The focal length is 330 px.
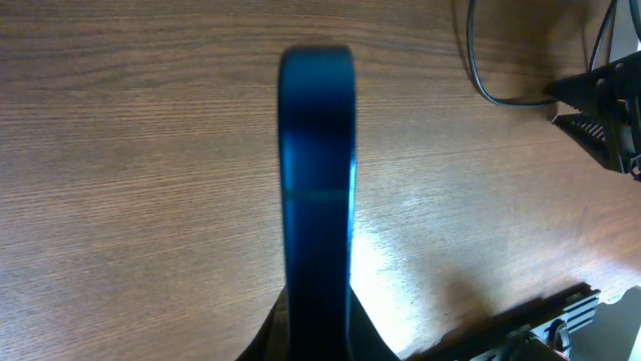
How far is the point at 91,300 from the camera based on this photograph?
21.5cm

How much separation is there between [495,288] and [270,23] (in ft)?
1.329

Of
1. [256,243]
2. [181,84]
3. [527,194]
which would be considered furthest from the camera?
[527,194]

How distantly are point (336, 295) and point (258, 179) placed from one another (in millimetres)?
184

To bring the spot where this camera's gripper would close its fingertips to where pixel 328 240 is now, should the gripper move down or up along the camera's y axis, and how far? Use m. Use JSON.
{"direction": "up", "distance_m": 0.023}

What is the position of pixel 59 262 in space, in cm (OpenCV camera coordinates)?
(-16.3, 5.0, 20.1)

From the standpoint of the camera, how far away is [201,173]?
0.221 m

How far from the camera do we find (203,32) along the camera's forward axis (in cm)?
19.8

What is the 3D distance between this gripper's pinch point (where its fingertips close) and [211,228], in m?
0.160

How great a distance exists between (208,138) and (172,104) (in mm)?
30

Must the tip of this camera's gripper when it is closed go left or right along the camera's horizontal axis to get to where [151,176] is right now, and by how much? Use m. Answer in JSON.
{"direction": "left", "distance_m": 0.108}

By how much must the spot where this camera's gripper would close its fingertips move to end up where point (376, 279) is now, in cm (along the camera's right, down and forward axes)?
(5.5, 6.2, 22.4)

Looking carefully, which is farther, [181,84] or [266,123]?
[266,123]

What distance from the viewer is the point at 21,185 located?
182 millimetres

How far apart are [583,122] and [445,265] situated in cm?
20.7

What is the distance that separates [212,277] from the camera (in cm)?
24.6

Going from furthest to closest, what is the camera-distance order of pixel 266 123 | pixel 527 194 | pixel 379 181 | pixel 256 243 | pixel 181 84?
1. pixel 527 194
2. pixel 379 181
3. pixel 256 243
4. pixel 266 123
5. pixel 181 84

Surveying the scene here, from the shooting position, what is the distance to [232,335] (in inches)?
10.57

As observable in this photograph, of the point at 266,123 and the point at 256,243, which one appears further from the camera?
the point at 256,243

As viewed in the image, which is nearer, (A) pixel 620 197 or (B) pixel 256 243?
(B) pixel 256 243

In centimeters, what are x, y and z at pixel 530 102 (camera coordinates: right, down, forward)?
(22.0, -8.3, 34.0)

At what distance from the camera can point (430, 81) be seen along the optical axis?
0.279 metres

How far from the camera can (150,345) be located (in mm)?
241

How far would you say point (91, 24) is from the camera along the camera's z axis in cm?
17.5

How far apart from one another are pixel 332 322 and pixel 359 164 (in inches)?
8.43

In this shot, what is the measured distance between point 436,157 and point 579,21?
21.9 centimetres

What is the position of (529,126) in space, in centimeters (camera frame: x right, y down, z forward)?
(22.6, -5.9, 35.0)
